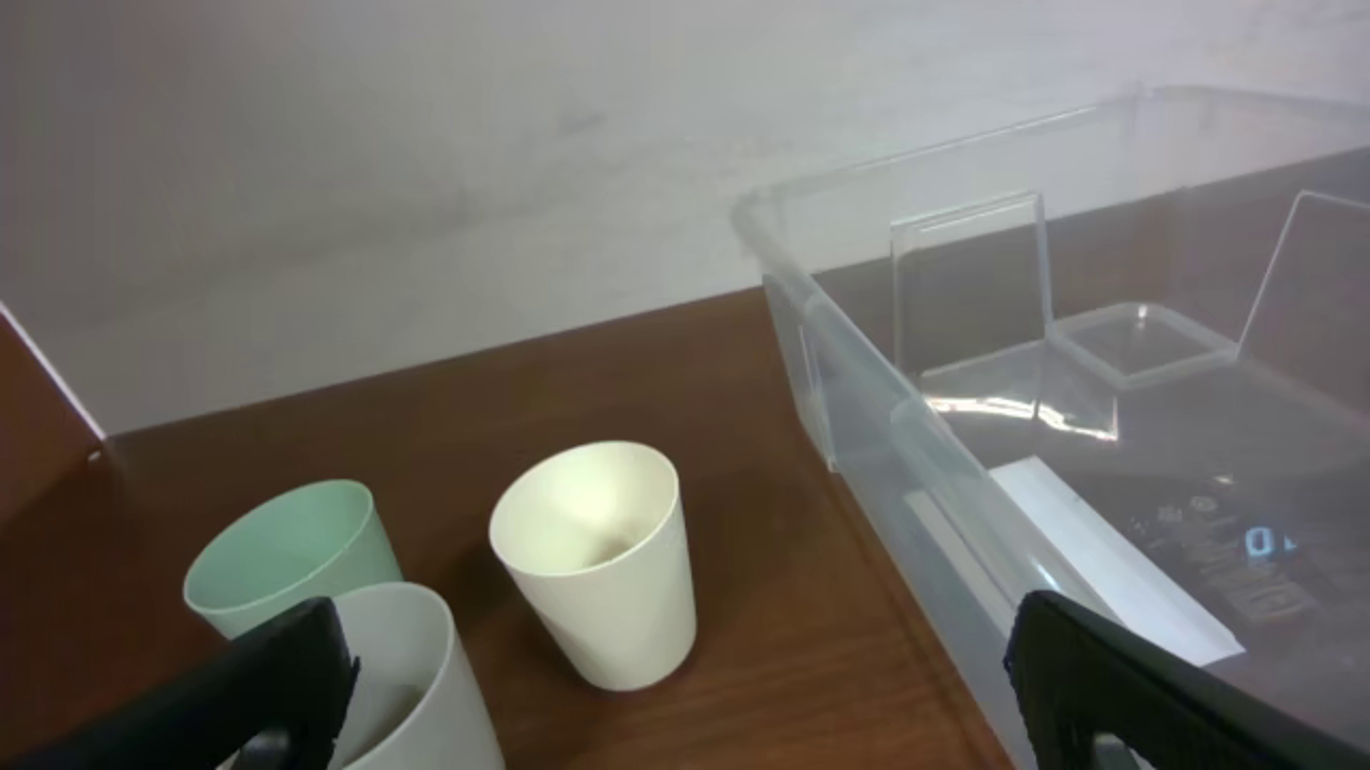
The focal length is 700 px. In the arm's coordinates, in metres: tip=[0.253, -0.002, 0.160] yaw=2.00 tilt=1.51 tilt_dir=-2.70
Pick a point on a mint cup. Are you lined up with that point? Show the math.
Mint cup: at (302, 548)
Going straight down, the gripper lands: below the image
Error right in the image ~ -0.210 m
Error up in the image ~ 0.182 m
Image right, in the arm's axes = (cos(yaw), sin(yaw)) = (cos(2.00), sin(2.00)) = (-0.416, 0.909)
Image up, in the arm's axes = (-sin(yaw), cos(yaw)) = (-0.909, -0.416)
Move = error right * image right + error up * image up = -0.210 * (-0.416, 0.909) + 0.182 * (-0.909, -0.416) = (-0.078, -0.267) m
New position = tip + move = (0.253, -0.002) + (-0.078, -0.267) = (0.175, -0.269) m
Distance to move = sqrt((-0.078)**2 + (-0.267)**2) = 0.278 m
Lined up (within 0.02 m)? 0.278 >= 0.02, so no
